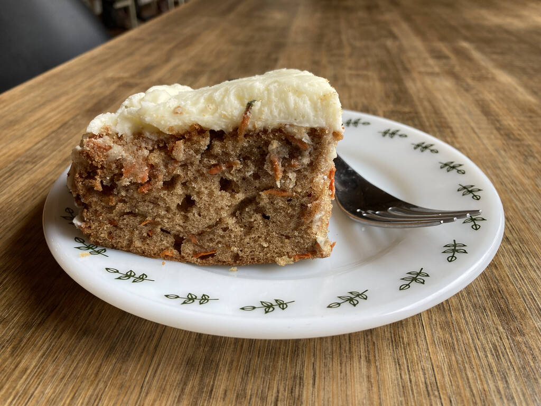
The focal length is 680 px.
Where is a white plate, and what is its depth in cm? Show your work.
Location: (325, 279)
Opposite edges: (79, 283), (501, 215)
Apparent span = √((501 - 79)² + (283 - 215)²) = 427 px
Actual span ≈ 14.8 cm
Distance from the camera = focal length × actual span / apparent span = 680 × 14.8 / 427 = 23.6 cm
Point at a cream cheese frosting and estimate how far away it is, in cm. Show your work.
Location: (229, 106)
Opposite edges: (89, 126), (337, 95)
Apparent span = √((337 - 89)² + (126 - 95)²) = 250 px
Actual span ≈ 8.8 cm
Distance from the camera = focal length × actual span / apparent span = 680 × 8.8 / 250 = 23.9 cm
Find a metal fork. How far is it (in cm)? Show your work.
Location: (384, 204)
Opposite edges: (335, 187), (478, 213)
Apparent span = √((478 - 335)² + (213 - 187)²) = 145 px
Actual span ≈ 6.0 cm
Distance from the camera = focal length × actual span / apparent span = 680 × 6.0 / 145 = 28.1 cm
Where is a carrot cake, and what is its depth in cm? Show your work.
Location: (212, 171)
Opposite edges: (72, 190), (334, 154)
Apparent span = √((334 - 72)² + (190 - 154)²) = 264 px
Actual span ≈ 9.6 cm
Distance from the camera = focal length × actual span / apparent span = 680 × 9.6 / 264 = 24.7 cm
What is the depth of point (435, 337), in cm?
22.3
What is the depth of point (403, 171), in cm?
30.3
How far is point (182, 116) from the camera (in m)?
0.238
